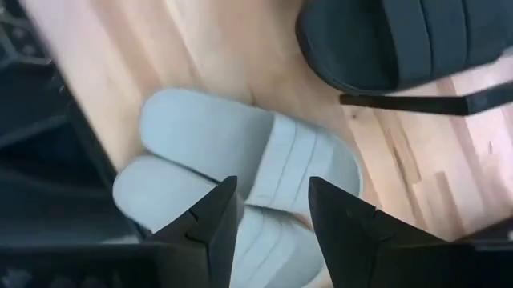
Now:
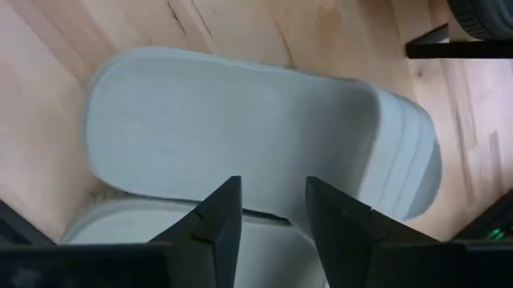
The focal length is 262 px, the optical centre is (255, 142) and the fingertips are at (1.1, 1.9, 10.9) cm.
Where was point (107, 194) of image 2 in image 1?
[146, 153]
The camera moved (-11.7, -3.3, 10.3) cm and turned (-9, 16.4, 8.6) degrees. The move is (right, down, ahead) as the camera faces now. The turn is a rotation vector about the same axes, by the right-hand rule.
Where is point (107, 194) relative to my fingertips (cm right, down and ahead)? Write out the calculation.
In image 1: (146, 153)
Lens distortion: small
Without the rotation = (146, 153) rotated by (9, -16.4, -8.6) degrees = (43, 135)
Disparity in x = 43 - 107 = -64 px
Pixels from centre = 43 - 255 = -212 px
Depth = (focal length * move right - pixels from centre * move ahead) / disparity = (262 * (-11.7) - (-212) * 10.3) / (-64) = (-3065.4 - (-2183.6)) / (-64) = -881.8 / (-64) = 13.8 cm
Right of the camera = (x - centre x) * depth / focal length = (107 - 255) * 13.8 / 262 = -7.8 cm
Down from the camera = (y - centre y) * depth / focal length = (194 - 142) * 13.8 / 262 = 2.7 cm
Offset = (right, down, depth) - fingertips = (-7.8, 2.7, 13.8) - (1.1, 1.9, 10.9) = (-8.9, 0.8, 2.9) cm
Would the fingertips close on that exact spot? no
